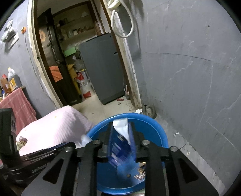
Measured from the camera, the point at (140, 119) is 304 mm away.
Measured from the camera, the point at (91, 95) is 1658 mm away.
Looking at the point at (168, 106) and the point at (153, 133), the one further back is the point at (168, 106).
